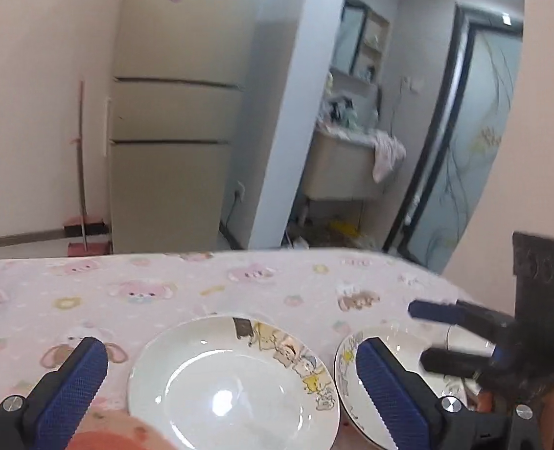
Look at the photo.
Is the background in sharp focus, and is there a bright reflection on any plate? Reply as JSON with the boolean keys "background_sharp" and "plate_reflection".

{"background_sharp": false, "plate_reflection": true}

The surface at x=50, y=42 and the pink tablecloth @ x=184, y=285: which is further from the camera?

surface at x=50, y=42

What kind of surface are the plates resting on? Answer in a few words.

A table with a pale pink, cartoon-print cloth

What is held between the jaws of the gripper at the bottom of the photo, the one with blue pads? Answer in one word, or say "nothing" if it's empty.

Nothing

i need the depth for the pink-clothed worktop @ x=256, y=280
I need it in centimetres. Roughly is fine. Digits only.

47

